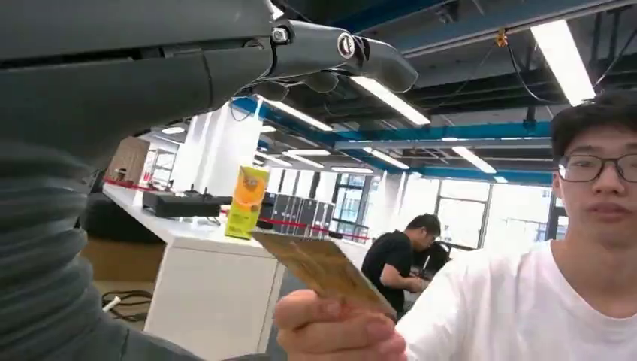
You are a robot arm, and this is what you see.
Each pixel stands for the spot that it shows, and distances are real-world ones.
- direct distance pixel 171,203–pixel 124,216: 43.9 cm.
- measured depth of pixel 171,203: 63.4 cm.
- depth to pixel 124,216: 95.3 cm.
